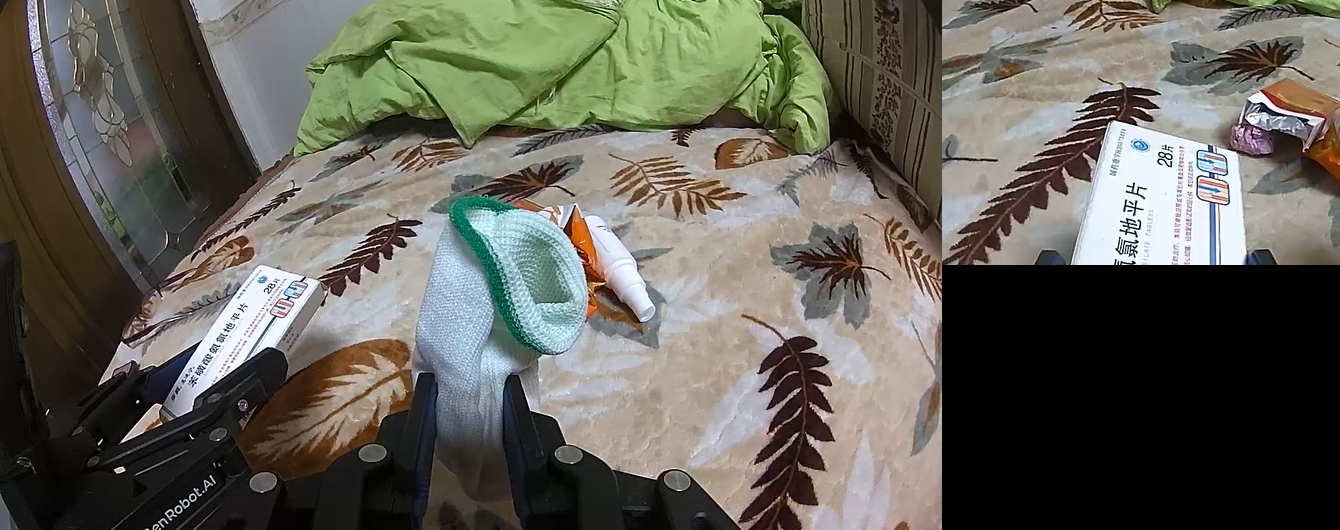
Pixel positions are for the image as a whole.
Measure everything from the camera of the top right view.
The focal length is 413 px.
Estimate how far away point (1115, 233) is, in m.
0.11
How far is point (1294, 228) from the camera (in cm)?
23.6
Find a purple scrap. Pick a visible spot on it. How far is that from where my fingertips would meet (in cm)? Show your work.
Where the fingertips would meet: pixel (1155, 260), depth ≈ 13.1 cm
Purple scrap: pixel (1253, 141), depth ≈ 28.6 cm
Forward = object depth - fingertip depth = 28.6 - 13.1 = 15.5 cm
Right of the fingertips ≈ 6.9 cm
Down from the fingertips ≈ -4.3 cm
Total distance = sqrt(forward^2 + right^2 + down^2) = sqrt(15.5^2 + 6.9^2 + (-4.3)^2) = 17.5 cm
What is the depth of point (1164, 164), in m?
0.14
